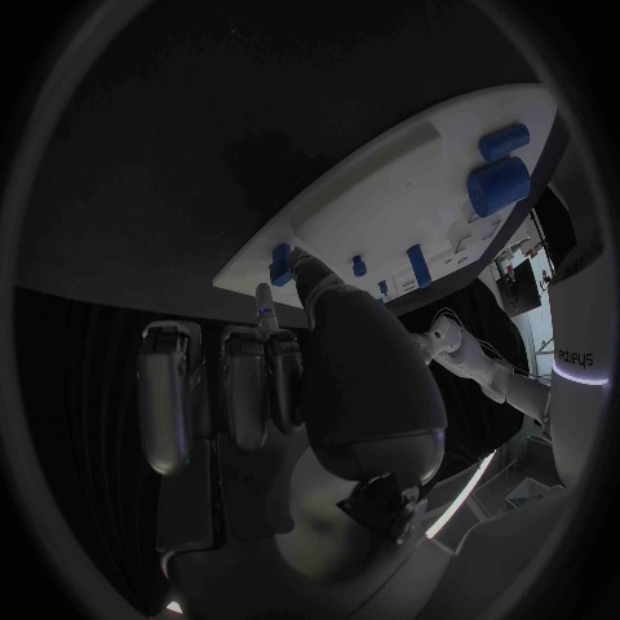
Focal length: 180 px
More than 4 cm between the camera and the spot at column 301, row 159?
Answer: Yes.
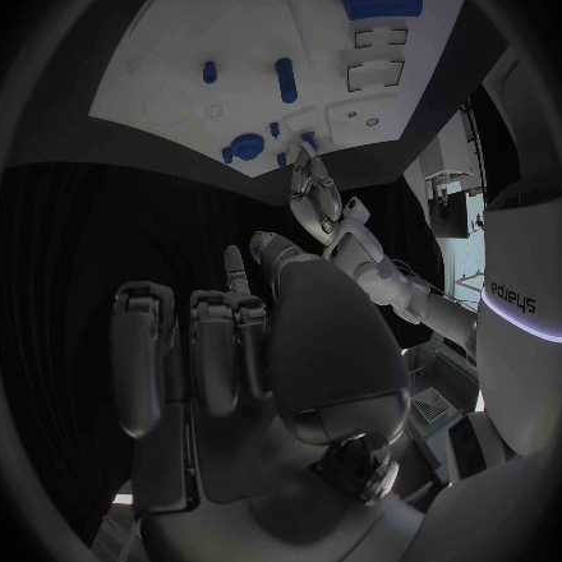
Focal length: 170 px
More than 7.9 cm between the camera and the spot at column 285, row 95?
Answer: Yes.
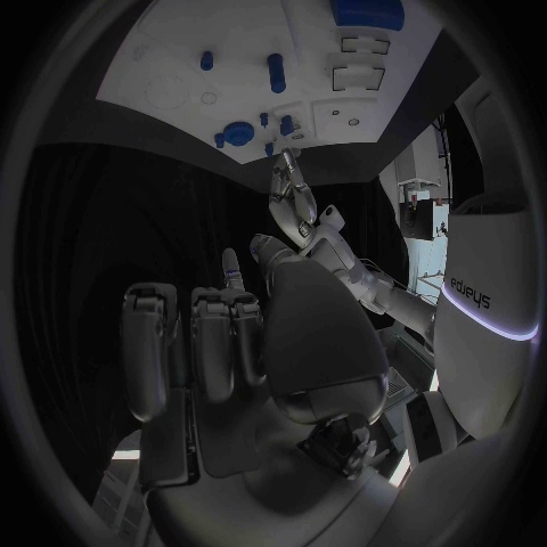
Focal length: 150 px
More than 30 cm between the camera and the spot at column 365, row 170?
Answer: Yes.
